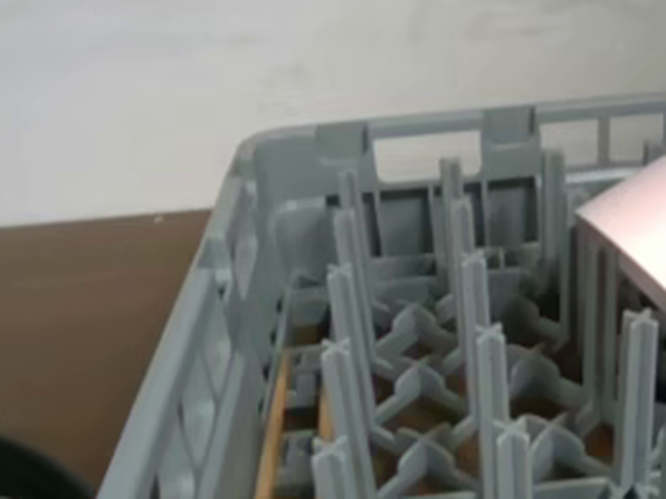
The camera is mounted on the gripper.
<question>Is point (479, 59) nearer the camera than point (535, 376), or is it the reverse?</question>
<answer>point (535, 376)</answer>
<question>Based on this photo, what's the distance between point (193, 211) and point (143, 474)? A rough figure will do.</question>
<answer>roughly 43 cm</answer>
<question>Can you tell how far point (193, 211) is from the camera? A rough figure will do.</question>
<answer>roughly 66 cm</answer>
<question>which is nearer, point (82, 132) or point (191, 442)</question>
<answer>point (191, 442)</answer>
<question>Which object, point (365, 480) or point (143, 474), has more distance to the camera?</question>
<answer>point (365, 480)</answer>
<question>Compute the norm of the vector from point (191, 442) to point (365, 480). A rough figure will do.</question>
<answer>roughly 8 cm</answer>
